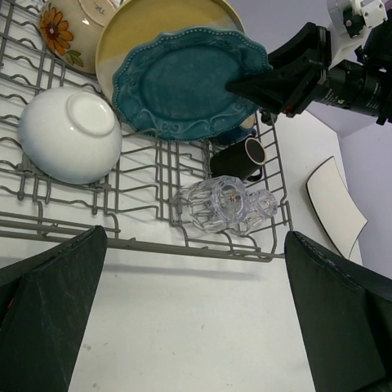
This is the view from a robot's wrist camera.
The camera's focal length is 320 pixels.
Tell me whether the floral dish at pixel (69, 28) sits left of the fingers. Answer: yes
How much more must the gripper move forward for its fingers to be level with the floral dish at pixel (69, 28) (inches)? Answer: approximately 13.3in
